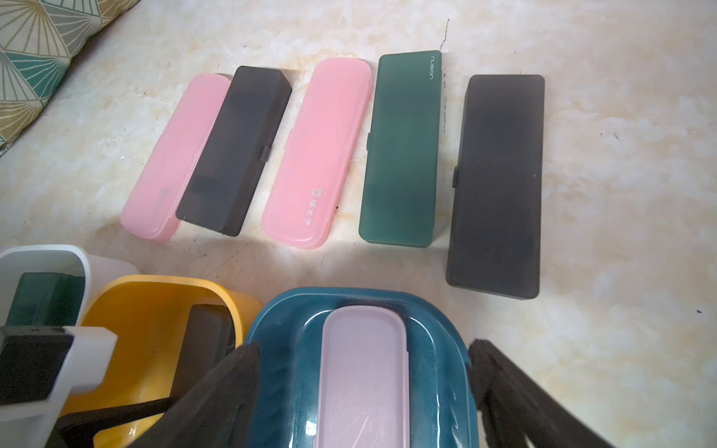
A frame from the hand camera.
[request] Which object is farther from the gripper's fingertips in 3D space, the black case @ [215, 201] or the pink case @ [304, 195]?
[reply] the black case
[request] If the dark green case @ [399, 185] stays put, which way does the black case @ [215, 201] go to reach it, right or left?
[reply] right
